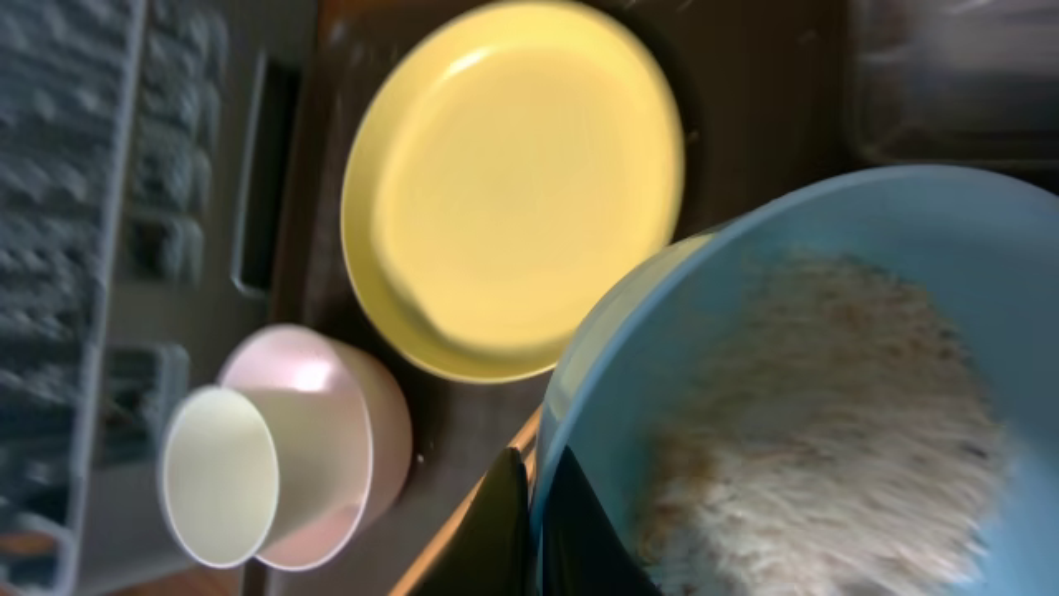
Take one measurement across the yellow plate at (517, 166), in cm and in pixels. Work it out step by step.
Actual size: about 18.5 cm
Edge pixels: (376, 324), (636, 40)
Size in pixels = sqrt((636 - 376)^2 + (324 - 40)^2) = 385 px
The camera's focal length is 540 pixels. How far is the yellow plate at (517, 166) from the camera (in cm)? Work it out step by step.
Distance = focal length * actual size / size in pixels = 540 * 18.5 / 385 = 25.9 cm
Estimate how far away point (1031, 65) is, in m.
0.18
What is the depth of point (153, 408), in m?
0.28
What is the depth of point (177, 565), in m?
0.30
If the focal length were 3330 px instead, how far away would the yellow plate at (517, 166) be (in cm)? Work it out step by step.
Distance = focal length * actual size / size in pixels = 3330 * 18.5 / 385 = 160.0 cm
